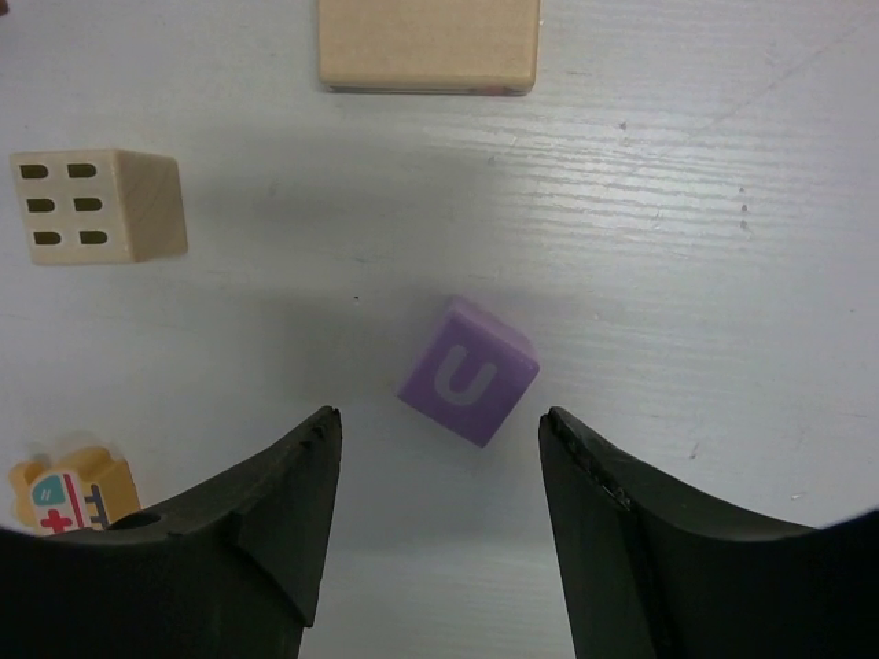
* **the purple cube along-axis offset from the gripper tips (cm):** 2.5
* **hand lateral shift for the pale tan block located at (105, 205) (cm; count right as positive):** -8.7
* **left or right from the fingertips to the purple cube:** right
